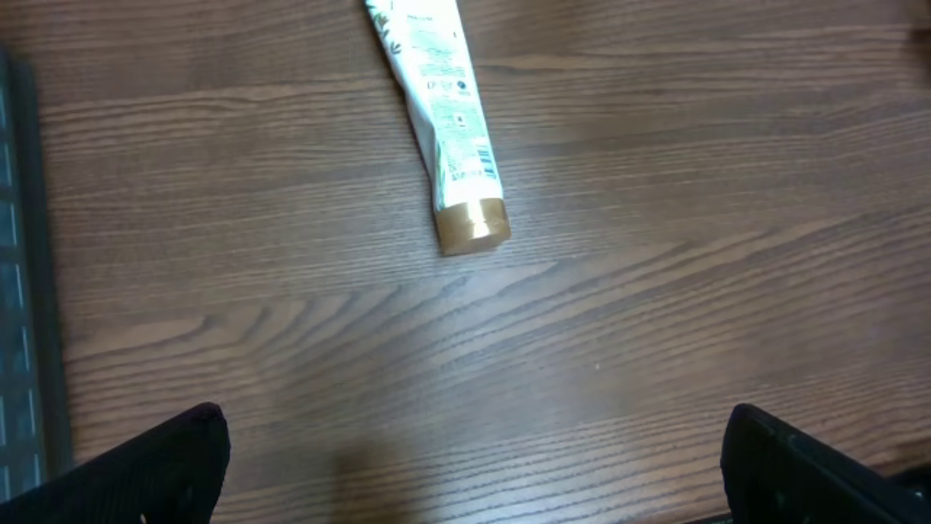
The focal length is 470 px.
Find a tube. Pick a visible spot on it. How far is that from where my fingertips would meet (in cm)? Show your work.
Where the fingertips would meet: pixel (462, 430), depth: about 9.5 cm
Tube: pixel (418, 24), depth: about 33.1 cm
Forward = object depth - fingertip depth = 33.1 - 9.5 = 23.6 cm
Right of the fingertips: about -3.4 cm
Down from the fingertips: about -20.2 cm
Straight-line distance = sqrt(forward^2 + right^2 + down^2) = sqrt(23.6^2 + (-3.4)^2 + (-20.2)^2) = 31.2 cm
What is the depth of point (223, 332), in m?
0.327
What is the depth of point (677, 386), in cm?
35.8
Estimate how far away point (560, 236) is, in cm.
35.9
